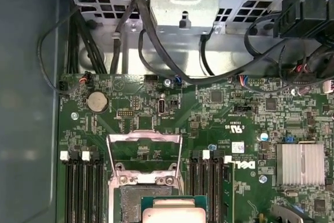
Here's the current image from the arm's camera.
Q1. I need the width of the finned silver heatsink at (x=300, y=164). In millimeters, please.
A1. Approx. 46 mm.

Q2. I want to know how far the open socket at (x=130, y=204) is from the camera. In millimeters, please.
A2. Approx. 228 mm.

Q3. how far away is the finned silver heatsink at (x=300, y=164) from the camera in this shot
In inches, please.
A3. Approx. 9.0 in.

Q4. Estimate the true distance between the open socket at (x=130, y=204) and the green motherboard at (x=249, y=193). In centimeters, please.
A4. Approx. 12.2 cm.

